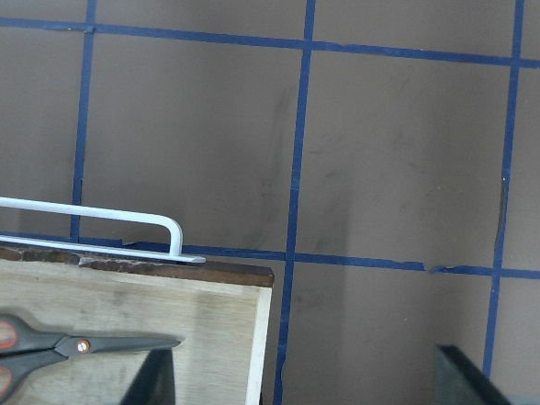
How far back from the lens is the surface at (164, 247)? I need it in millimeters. Depth: 484 mm.
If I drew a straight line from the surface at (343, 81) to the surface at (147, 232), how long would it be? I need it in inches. They're about 11.0 in apart.
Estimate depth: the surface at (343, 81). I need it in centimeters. I'd estimate 47.8 cm.
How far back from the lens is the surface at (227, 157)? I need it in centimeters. Somewhere near 48.0 cm.
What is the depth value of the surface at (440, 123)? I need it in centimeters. Depth: 48.1 cm.
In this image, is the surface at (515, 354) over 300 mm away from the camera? Yes.
